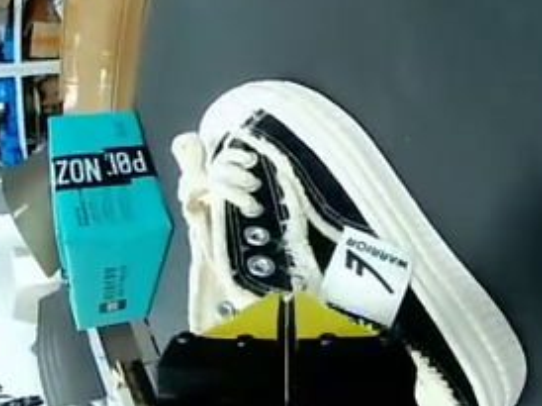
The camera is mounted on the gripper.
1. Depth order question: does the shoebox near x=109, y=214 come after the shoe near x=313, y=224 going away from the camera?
yep
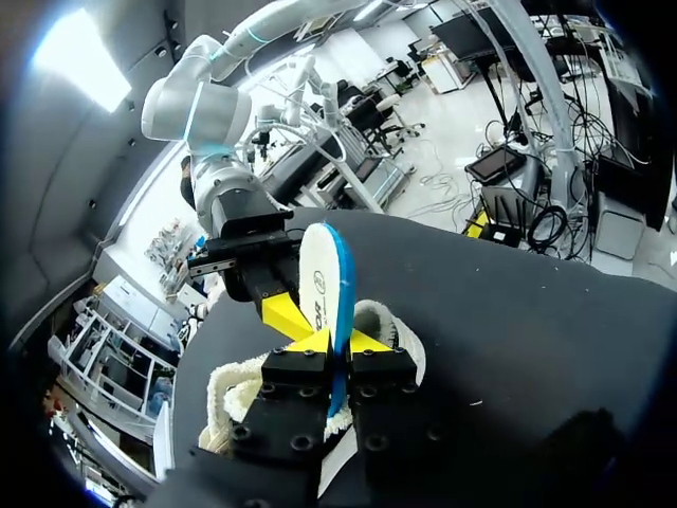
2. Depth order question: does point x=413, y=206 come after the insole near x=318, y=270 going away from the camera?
yep
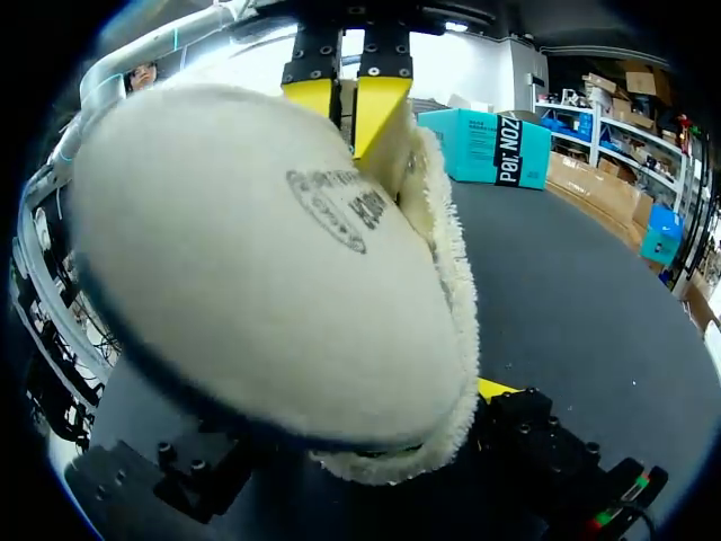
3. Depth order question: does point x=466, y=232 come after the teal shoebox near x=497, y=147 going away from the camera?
nope
